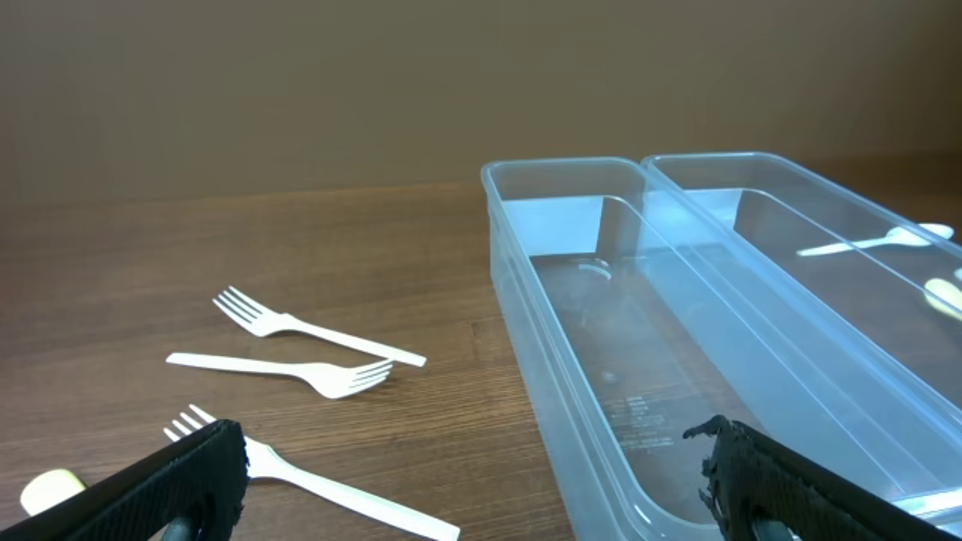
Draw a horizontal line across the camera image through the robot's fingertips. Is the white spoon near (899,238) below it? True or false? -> False.
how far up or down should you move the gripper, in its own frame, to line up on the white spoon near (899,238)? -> Down 4.9 cm.
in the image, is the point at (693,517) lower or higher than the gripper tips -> Lower.
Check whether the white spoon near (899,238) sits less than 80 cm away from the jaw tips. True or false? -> True.
